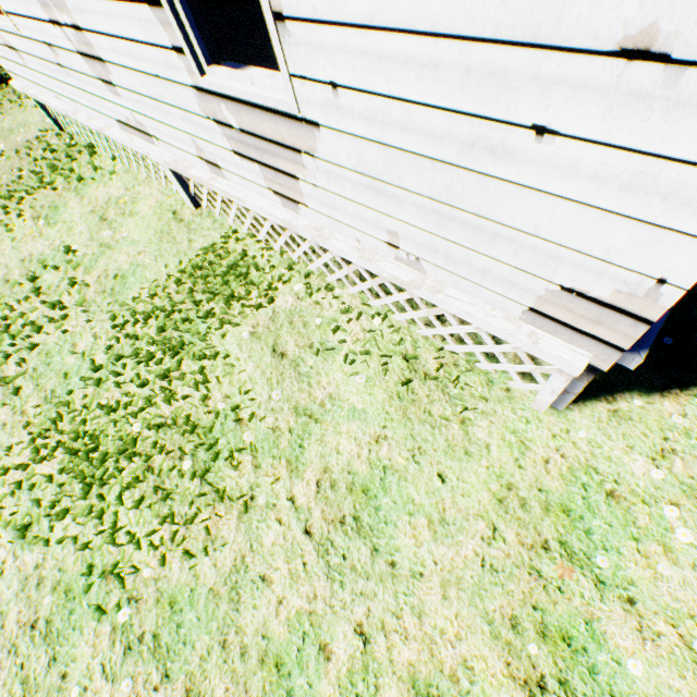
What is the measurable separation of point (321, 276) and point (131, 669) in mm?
3573

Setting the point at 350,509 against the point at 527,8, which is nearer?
the point at 527,8

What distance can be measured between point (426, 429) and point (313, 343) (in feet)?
4.47

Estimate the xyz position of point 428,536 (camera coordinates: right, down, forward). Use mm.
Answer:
(573, 1344, 2494)

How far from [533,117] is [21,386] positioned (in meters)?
5.09

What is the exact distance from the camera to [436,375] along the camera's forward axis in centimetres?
300

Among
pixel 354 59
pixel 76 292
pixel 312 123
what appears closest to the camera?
pixel 354 59

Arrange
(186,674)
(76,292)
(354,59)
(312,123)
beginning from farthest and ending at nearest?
(76,292)
(186,674)
(312,123)
(354,59)

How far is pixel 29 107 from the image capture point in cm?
825

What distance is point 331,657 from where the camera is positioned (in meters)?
2.27

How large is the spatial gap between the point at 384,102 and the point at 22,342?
4911 mm

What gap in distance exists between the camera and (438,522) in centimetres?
252

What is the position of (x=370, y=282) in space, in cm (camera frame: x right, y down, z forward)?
(21, -61, 321)

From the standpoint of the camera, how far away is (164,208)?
5.05 meters

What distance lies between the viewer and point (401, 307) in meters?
3.48

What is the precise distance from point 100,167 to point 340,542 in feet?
23.2

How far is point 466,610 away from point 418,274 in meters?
2.23

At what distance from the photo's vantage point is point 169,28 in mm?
2301

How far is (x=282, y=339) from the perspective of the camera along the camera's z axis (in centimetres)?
353

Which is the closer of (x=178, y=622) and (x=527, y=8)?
(x=527, y=8)

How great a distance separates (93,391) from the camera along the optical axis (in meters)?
3.62

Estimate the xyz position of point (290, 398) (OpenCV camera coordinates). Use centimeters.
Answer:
(-54, 46, 322)

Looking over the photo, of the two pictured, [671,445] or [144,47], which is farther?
[144,47]
